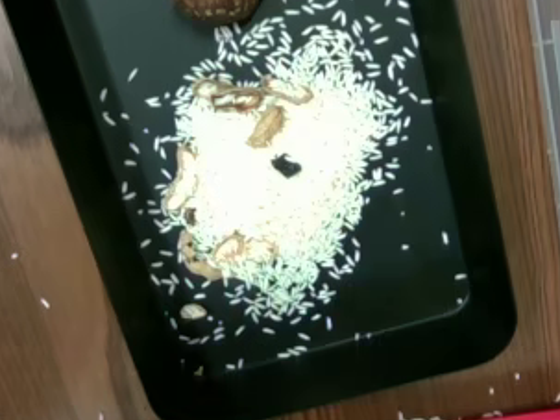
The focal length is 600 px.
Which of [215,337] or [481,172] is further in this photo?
[215,337]

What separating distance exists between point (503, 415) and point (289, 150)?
20.0cm

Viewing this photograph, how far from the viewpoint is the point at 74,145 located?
288 millimetres

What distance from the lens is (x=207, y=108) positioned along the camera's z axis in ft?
0.987

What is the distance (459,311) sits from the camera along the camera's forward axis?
33.0cm

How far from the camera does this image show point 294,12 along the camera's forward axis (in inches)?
11.47

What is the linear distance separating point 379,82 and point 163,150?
0.375ft

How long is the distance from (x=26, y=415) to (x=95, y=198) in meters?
0.147

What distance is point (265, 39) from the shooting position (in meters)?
0.294

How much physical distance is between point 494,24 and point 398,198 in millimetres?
99

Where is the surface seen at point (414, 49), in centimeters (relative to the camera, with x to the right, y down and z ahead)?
(6.7, -8.0, 29.6)

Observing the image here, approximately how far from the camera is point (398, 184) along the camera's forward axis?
31.2cm

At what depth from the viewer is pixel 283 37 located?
29.4 cm

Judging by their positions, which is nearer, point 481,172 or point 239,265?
point 481,172

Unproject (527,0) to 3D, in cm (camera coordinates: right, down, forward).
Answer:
(12.2, -10.3, 29.4)

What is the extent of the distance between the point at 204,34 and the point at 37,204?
0.410ft

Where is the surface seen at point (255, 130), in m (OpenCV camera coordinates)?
(-0.012, -0.040, 0.303)

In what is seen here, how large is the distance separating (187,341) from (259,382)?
4.6 cm

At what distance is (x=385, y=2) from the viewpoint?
291 millimetres

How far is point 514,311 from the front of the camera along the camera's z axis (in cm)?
30.0

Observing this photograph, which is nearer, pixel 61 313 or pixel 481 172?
pixel 481 172
